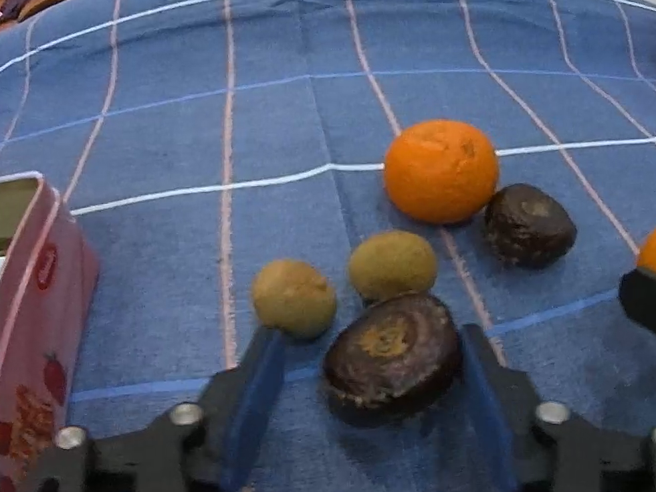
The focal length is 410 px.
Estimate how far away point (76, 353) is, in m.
0.119
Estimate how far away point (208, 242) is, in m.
0.156
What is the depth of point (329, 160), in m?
0.191
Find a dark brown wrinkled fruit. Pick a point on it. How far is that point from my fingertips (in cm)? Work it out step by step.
Where the fingertips would meet: pixel (367, 337), depth ≈ 13.1 cm
Dark brown wrinkled fruit: pixel (396, 357), depth ≈ 10.6 cm
Ahead = object depth - fingertip depth = 10.6 - 13.1 = -2.5 cm
Right of the fingertips ≈ 0.8 cm
Down from the fingertips ≈ -0.1 cm
Total distance = √(ahead² + right² + down²) = √((-2.5)² + 0.8² + (-0.1)²) = 2.6 cm
